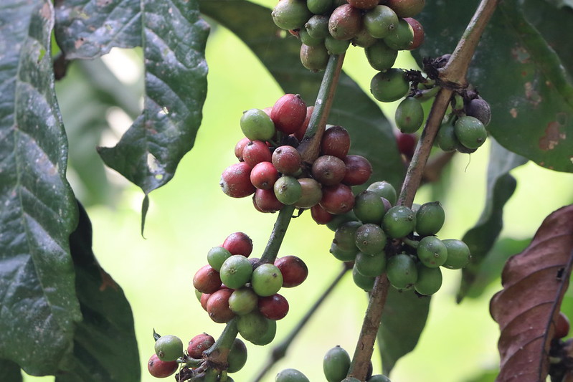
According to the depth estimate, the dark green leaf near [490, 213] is 19.4 in from the camera.
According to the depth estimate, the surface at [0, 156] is 16.4 in from the camera.
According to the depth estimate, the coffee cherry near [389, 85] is 14.5 in from the camera.
